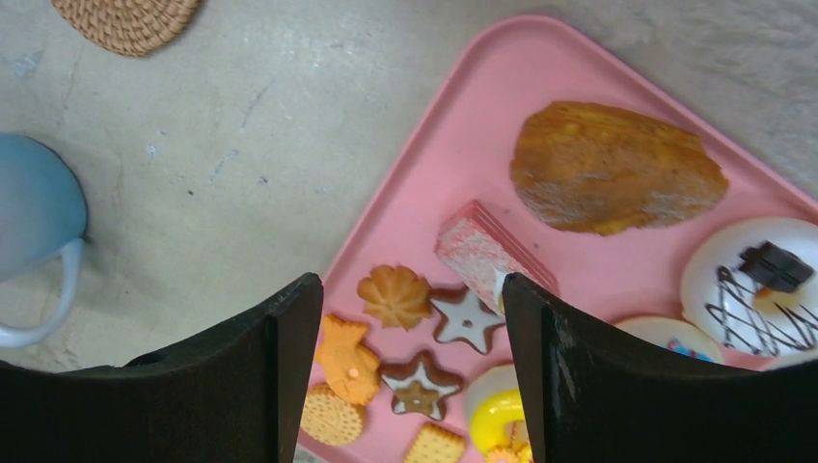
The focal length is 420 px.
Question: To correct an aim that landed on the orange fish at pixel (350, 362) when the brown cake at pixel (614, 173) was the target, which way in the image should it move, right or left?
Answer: Right.

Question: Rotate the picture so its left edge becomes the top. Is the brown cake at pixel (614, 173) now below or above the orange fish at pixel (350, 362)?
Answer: Below.

